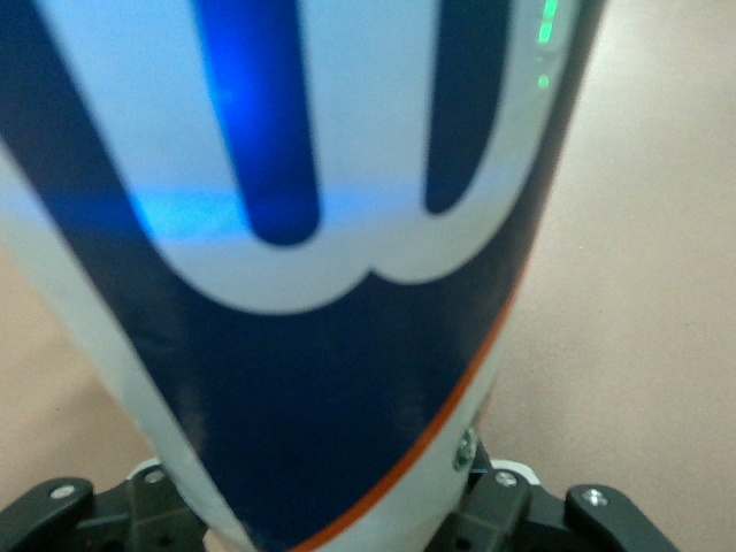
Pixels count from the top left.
Input: which of the spot at pixel (175, 284) and the spot at pixel (242, 523) does the camera see from farther away
[a] the spot at pixel (175, 284) [b] the spot at pixel (242, 523)
Output: b
Input: What depth does the camera see the Wilson can at pixel (322, 229) at?
[a] 2.6 cm [b] 5.2 cm
Output: b
Input: How far away does the spot at pixel (395, 334) sit from the point where this was shot?
[a] 2.9 cm [b] 1.4 cm [c] 6.1 cm
Output: c
Input: Between the spot at pixel (659, 32) and the spot at pixel (361, 466), which is further from where the shot was taken?
[a] the spot at pixel (361, 466) [b] the spot at pixel (659, 32)
Output: b
